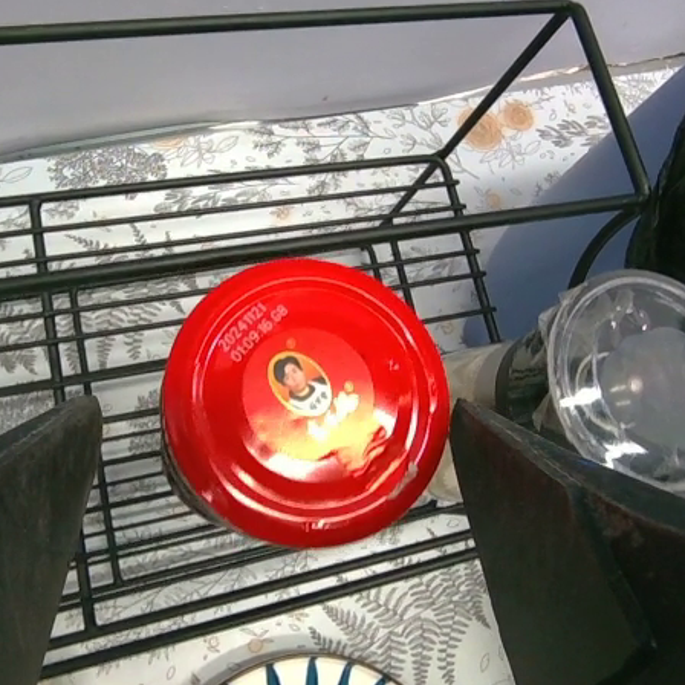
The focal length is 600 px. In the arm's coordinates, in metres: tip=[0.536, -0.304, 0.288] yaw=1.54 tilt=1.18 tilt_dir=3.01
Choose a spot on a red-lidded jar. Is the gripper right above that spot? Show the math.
Red-lidded jar: pixel (305, 398)
Where the gripper would land: (276, 414)
Gap right in the image ≈ 0.002 m
Gap up in the image ≈ 0.000 m
Image right, in the arm's axes = (cos(yaw), sin(yaw)) = (cos(1.54), sin(1.54)) = (0.031, 1.000)
Image up, in the arm's axes = (-sin(yaw), cos(yaw)) = (-1.000, 0.031)
Move = gap right * image right + gap up * image up = 0.002 * (0.031, 1.000) + 0.000 * (-1.000, 0.031) = (0.000, 0.002) m
Target = tip + move = (0.536, -0.304) + (0.000, 0.002) = (0.536, -0.302) m
Distance to move = sqrt(0.000^2 + 0.002^2) = 0.002 m
Lined up (within 0.02 m)? 0.002 < 0.02, so yes
